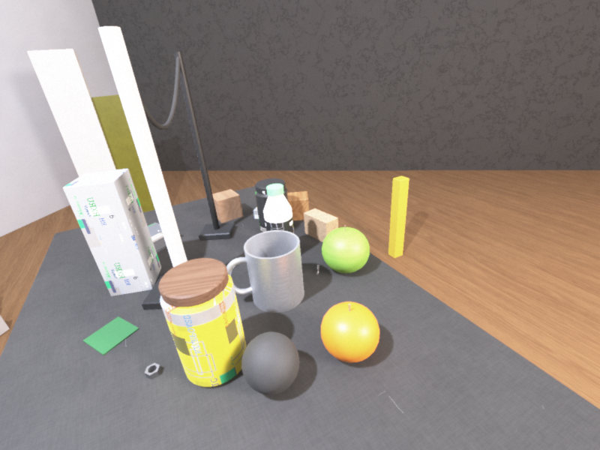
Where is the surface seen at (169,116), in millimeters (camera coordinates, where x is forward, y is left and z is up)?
(515, 216, 180)

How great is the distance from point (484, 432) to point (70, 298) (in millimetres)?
647

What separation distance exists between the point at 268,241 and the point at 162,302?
213 millimetres

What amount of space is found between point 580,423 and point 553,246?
214.9 centimetres

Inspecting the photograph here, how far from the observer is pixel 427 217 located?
246.8cm

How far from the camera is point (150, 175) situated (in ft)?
1.433

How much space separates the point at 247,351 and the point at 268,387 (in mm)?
45

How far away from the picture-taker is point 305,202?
0.745 meters

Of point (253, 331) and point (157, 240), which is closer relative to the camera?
point (253, 331)

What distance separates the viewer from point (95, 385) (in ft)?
1.279

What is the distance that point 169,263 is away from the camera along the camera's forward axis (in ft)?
2.079

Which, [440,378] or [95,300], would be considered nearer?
[440,378]

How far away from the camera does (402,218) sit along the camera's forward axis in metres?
1.887

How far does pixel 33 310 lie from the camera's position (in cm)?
53.1

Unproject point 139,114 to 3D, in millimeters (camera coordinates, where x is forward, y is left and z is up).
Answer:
(404, 210, 144)

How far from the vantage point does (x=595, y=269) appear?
1748 mm

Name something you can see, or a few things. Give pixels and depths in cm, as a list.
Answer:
- mug [272, 274]: 44.8 cm
- tile [110, 335]: 46.2 cm
- block [227, 205]: 78.0 cm
- box [319, 223]: 64.7 cm

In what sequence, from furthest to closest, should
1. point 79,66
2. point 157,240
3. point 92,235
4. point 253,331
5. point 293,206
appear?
1. point 79,66
2. point 293,206
3. point 157,240
4. point 92,235
5. point 253,331
